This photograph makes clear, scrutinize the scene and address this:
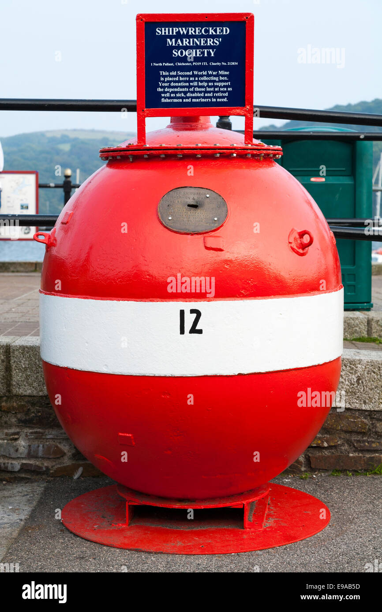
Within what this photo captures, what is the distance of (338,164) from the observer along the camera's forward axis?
6.00 metres

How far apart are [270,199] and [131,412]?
119 cm

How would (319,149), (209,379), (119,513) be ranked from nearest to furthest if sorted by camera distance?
(209,379) → (119,513) → (319,149)

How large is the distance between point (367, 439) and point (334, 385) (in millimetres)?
907

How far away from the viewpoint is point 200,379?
10.3 ft

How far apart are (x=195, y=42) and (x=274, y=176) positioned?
75 centimetres

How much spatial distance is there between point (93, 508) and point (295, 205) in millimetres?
1976

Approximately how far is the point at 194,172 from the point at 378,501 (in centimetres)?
218

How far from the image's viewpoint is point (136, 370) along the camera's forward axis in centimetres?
318

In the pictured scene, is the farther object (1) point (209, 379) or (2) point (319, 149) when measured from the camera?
(2) point (319, 149)

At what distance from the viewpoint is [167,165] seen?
332 cm

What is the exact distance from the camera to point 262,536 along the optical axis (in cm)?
352

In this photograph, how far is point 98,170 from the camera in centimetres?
363

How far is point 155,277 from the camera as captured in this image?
311 cm

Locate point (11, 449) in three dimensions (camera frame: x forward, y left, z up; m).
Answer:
(4.37, 1.12, -0.89)

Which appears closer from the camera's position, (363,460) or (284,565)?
(284,565)

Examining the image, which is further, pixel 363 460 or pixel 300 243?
pixel 363 460

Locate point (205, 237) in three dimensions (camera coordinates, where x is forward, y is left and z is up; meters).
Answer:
(3.11, -0.07, 0.31)

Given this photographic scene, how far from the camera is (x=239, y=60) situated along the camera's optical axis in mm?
3391

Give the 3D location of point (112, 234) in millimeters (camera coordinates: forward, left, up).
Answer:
(3225, 359, 331)

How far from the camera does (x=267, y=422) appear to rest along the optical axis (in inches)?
129

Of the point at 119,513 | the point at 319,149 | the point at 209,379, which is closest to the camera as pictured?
the point at 209,379

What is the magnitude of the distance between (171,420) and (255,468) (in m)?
0.55
